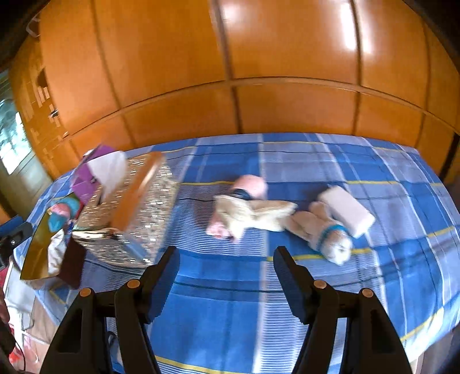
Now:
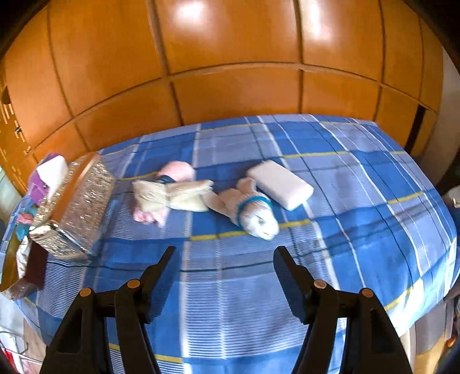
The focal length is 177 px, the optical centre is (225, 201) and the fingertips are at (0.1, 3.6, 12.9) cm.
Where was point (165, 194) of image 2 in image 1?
[252, 213]
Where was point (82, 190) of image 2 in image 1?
[148, 196]
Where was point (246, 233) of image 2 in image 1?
[323, 258]
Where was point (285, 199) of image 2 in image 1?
[354, 227]
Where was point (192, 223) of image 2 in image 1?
[269, 243]
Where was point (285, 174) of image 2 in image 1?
[352, 201]
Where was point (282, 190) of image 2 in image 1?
[351, 218]
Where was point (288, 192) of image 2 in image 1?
[356, 221]
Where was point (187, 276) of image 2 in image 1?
[266, 296]
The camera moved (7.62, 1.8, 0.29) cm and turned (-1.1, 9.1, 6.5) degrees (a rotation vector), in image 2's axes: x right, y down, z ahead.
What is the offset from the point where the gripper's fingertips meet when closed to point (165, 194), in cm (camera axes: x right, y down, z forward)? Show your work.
Match in image 1: (252, 213)
Lens distortion: small
Corrected for the turn = (252, 213) rotated by (1.1, -9.1, -6.5) degrees = (225, 208)
Parallax in x = 225 − 165 = 60 px
Pixels from centre = 225 − 225 = 0 px
Depth = (focal length × move right − pixels from centre × move ahead) ÷ parallax = (177 × 7.62 − 0 × 0.29) ÷ 60 = (1348.74 − 0) ÷ 60 = 1348.74 ÷ 60 = 22.5 cm
Right of the camera ≈ -8.0 cm
Down from the camera ≈ -0.8 cm
From the fingertips = (right, down, depth) − fingertips = (-8.0, -0.8, 22.5) − (0.1, 3.6, 12.9) = (-8.1, -4.4, 9.6) cm
Is that point where the fingertips would close? no
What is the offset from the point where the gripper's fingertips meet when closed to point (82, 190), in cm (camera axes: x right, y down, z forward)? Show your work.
Match in image 1: (148, 196)
Lens distortion: too large to triangulate
Depth ≈ 19.9 cm
Right of the camera ≈ -21.4 cm
Down from the camera ≈ -1.5 cm
From the fingertips = (right, down, depth) − fingertips = (-21.4, -1.5, 19.9) − (0.1, 3.6, 12.9) = (-21.5, -5.1, 7.0) cm
Is that point where the fingertips would close? no
